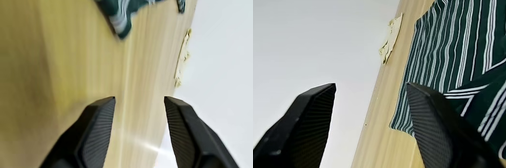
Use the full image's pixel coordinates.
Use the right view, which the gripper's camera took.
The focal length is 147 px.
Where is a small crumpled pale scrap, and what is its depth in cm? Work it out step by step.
Pixel: (389, 37)
Endpoints: (381, 61), (398, 17)
Apparent size = √((398 - 381)² + (61 - 17)²) = 47 px
Real size ≈ 21.7 cm
Depth = focal length × real size / apparent size = 147 × 21.7 / 47 = 67.9 cm
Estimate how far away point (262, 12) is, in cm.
69.0
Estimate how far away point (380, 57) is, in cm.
73.9
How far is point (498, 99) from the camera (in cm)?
10.7
